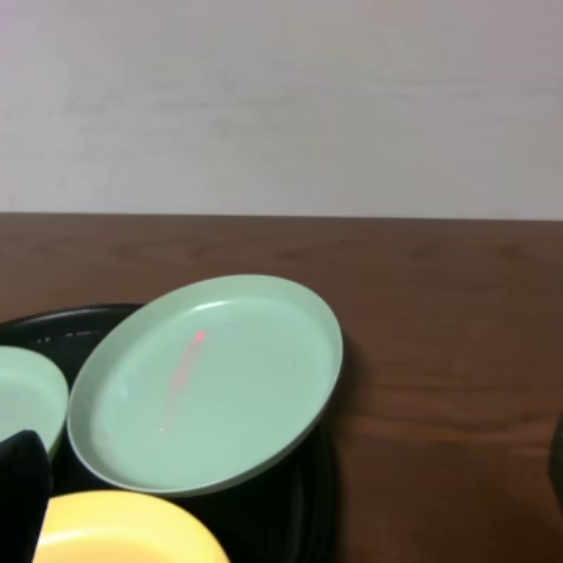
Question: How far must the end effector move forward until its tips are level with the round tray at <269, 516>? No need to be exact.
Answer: 12 centimetres

